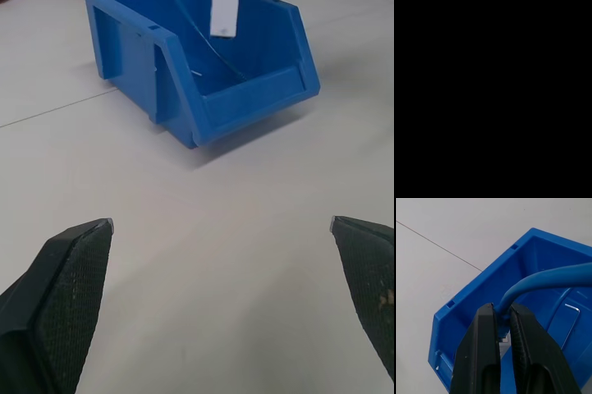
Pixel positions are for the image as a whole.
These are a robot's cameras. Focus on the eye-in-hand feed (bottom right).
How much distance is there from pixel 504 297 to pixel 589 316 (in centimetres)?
17.0

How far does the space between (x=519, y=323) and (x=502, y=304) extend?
1.4 centimetres

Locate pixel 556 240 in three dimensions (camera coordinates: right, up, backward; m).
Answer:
(0.062, 0.055, -0.184)

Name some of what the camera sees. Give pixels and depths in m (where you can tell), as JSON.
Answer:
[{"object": "cable", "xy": [559, 275]}, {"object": "bin", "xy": [475, 292], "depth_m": 0.178}]

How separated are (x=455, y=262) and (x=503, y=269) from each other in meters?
0.182

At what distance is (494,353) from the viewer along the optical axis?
0.061 m

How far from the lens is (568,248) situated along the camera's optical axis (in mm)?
175

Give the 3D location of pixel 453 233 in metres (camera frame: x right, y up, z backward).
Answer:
(-0.092, 0.142, -0.411)

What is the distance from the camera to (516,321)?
0.077 metres

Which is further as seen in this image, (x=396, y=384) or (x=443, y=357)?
(x=396, y=384)

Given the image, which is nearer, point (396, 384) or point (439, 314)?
point (439, 314)

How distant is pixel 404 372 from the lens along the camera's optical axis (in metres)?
0.245

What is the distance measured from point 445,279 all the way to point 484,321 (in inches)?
10.67

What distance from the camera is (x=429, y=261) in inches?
14.60

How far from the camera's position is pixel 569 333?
0.693ft

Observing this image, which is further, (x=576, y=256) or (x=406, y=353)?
(x=406, y=353)

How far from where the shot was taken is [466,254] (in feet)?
1.163

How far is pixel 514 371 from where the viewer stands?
2.90 inches
